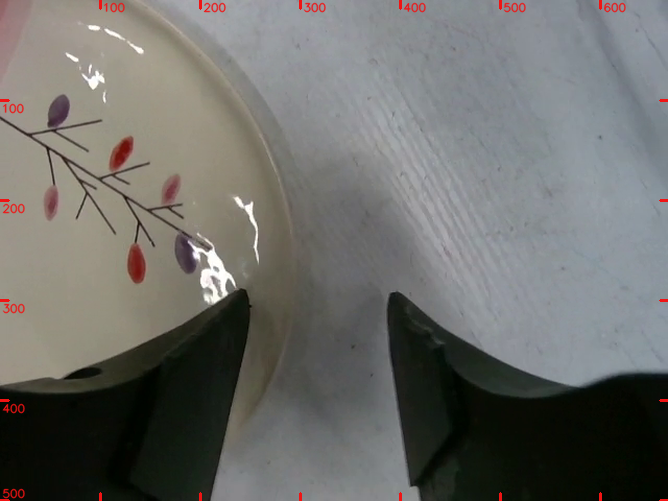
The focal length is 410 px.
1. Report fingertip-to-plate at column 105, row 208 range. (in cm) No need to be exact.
About 9 cm straight-line.
